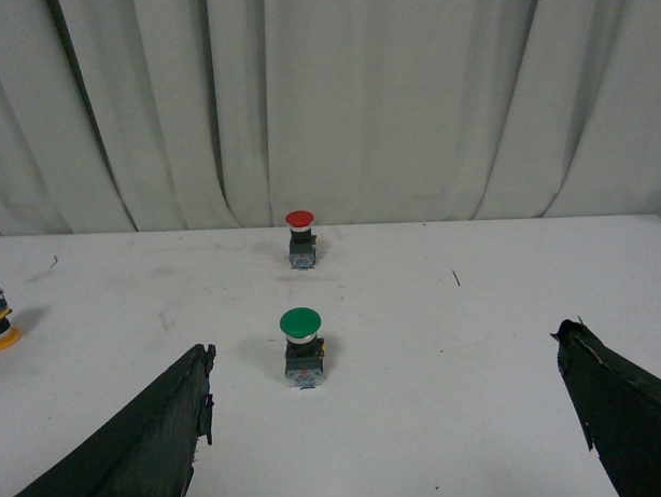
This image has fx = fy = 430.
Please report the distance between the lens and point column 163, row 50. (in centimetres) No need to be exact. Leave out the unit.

53

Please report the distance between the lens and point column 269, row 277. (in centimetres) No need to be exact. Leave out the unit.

59

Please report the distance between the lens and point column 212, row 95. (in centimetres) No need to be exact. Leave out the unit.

58

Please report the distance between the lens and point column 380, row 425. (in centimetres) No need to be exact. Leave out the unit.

38

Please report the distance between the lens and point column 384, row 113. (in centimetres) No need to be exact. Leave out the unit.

59

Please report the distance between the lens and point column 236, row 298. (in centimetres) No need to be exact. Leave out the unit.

56

